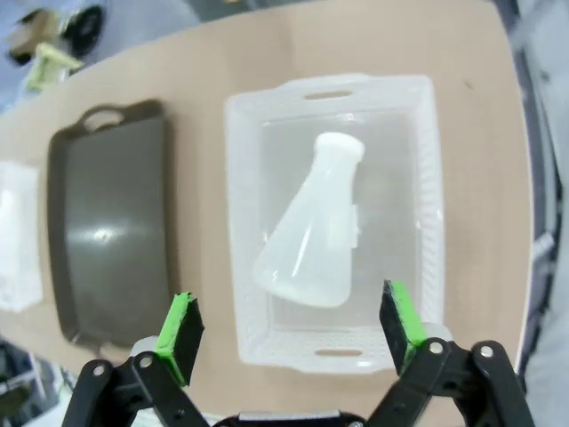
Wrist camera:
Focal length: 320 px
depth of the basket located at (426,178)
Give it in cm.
31.7cm
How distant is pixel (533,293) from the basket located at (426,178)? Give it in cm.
122.8cm
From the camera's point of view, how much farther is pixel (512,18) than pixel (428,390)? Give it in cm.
93.7cm
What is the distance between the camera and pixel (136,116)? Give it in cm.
43.2cm
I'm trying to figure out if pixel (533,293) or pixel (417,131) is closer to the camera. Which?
Pixel (417,131)
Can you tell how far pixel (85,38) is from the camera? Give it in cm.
155.1cm
